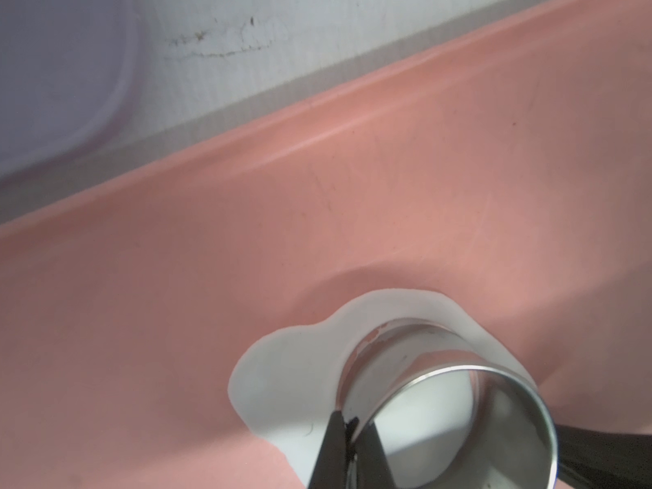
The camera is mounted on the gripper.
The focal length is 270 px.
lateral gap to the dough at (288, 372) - 17 mm to the left
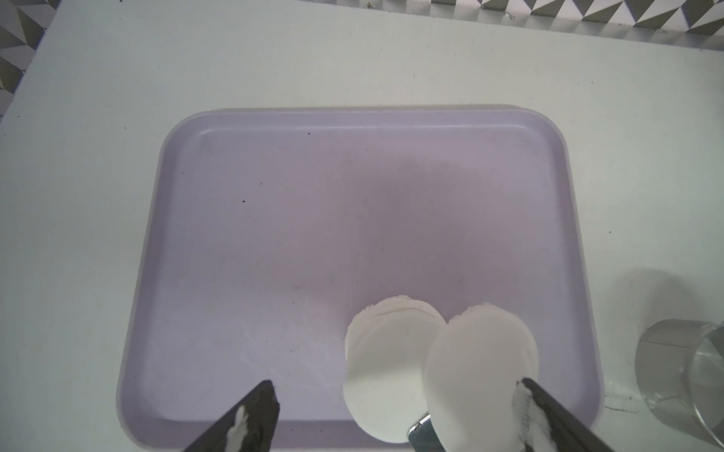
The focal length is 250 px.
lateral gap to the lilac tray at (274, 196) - 85 mm to the left
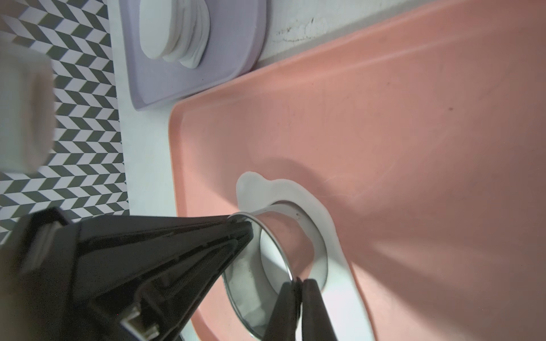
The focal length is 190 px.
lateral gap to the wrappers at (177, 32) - 87 mm to the left
